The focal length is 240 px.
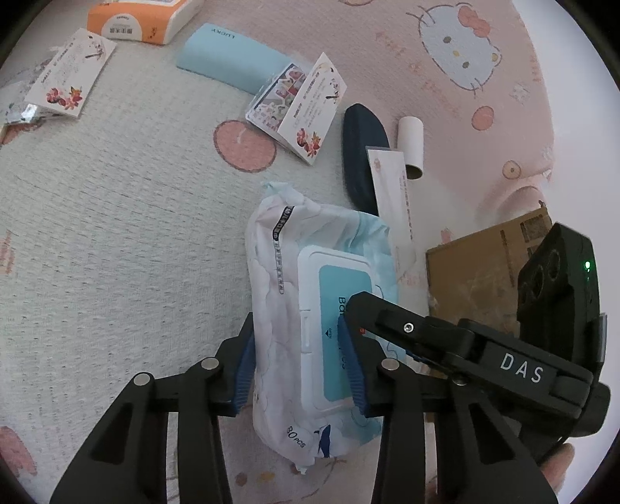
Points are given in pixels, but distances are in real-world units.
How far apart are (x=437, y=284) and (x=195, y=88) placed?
0.354m

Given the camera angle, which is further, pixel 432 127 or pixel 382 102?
pixel 432 127

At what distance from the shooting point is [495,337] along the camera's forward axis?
0.061 meters

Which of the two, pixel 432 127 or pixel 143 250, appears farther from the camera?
pixel 432 127

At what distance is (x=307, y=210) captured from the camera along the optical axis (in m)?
0.124

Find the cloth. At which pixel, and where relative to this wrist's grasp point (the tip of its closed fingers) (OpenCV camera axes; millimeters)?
(116,233), offset (-104, -49, -30)

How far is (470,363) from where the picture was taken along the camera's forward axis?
0.208 feet

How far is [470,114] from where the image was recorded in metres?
0.313

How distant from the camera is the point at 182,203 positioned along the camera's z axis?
0.426 ft

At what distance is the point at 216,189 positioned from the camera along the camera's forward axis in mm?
147

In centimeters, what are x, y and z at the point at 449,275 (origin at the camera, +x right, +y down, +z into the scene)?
(19.0, 2.2, 27.3)

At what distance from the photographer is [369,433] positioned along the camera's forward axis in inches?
4.10

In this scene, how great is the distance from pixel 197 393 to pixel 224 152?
0.514 ft

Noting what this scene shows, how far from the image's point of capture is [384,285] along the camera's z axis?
0.164 m

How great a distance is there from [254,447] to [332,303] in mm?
106

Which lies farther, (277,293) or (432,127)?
(432,127)

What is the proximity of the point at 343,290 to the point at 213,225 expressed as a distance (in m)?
0.088

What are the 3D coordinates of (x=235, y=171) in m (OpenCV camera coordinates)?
(-0.050, -0.062, 0.159)
